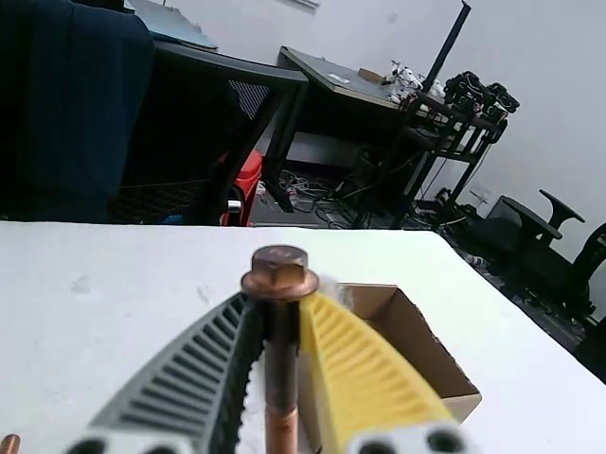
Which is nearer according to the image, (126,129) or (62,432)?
(62,432)

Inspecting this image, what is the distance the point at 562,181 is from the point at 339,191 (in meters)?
0.937

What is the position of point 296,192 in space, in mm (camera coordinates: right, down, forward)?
(2, -129, 1838)

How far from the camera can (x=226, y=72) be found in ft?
1.530

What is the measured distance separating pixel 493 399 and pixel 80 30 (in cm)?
49.8

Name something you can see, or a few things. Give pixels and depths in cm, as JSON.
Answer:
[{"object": "bolt", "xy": [281, 283], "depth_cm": 10.8}, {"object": "box", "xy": [401, 326], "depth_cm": 42.8}]

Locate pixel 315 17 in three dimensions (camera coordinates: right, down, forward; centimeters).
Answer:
(7.2, -76.8, 161.1)

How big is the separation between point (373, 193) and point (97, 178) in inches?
63.73

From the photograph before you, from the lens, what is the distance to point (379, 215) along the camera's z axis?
1.943m

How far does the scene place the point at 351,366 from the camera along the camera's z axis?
9.2 centimetres

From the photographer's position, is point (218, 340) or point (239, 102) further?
point (239, 102)

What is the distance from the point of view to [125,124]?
15.13 inches

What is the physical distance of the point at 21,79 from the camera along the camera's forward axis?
13.22 inches

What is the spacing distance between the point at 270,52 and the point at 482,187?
47.35 inches

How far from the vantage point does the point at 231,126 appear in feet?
1.805

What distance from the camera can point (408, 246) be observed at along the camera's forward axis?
63.7 centimetres

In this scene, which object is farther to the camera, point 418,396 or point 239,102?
point 239,102

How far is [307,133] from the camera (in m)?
1.910
